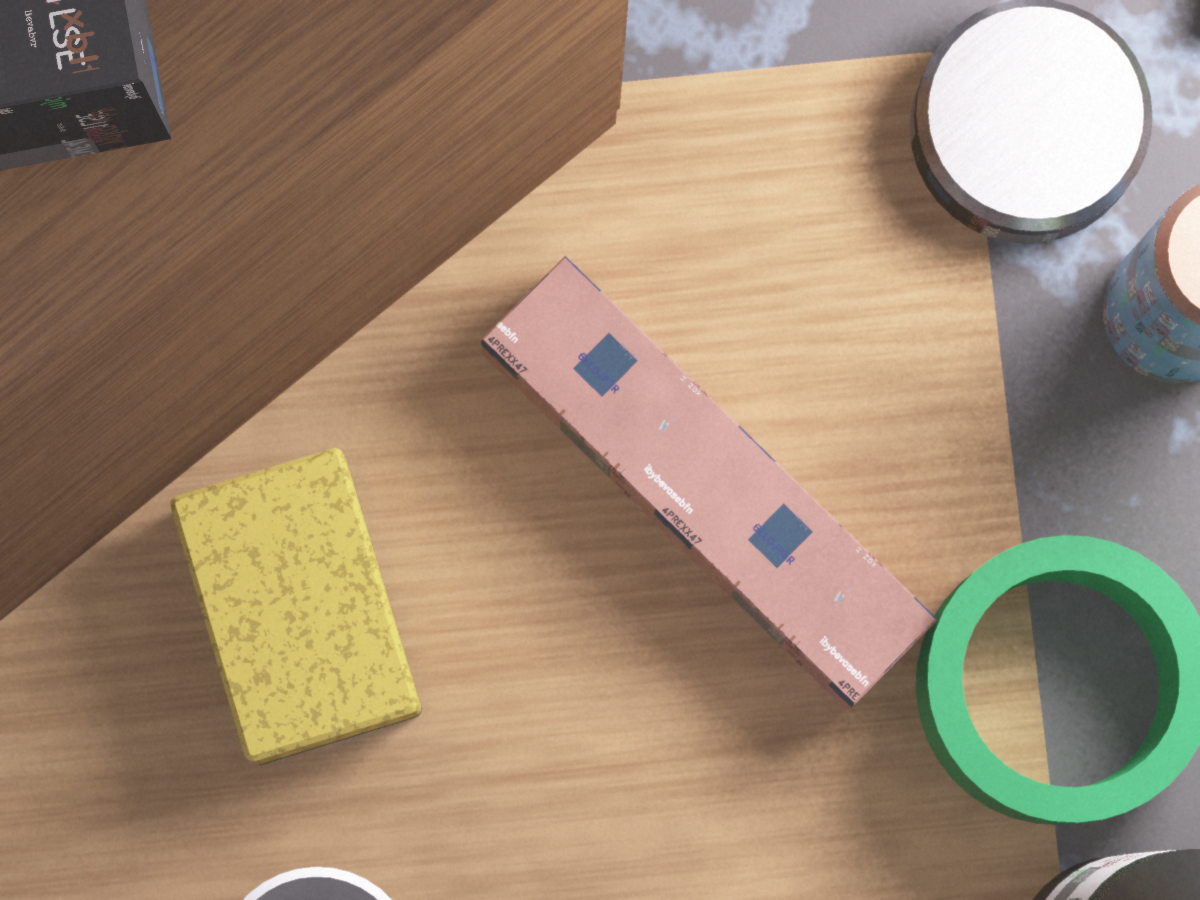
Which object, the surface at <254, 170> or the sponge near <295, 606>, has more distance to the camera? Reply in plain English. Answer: Farther: the sponge near <295, 606>
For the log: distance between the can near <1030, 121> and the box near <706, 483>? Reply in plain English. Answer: The distance is about 0.18m.
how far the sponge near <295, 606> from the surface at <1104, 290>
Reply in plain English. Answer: Around 0.32m, point to point.
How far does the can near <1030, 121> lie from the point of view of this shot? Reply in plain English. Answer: It's 1.42m away.
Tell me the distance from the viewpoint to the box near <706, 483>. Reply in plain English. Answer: The camera is 1.40m from the box near <706, 483>.
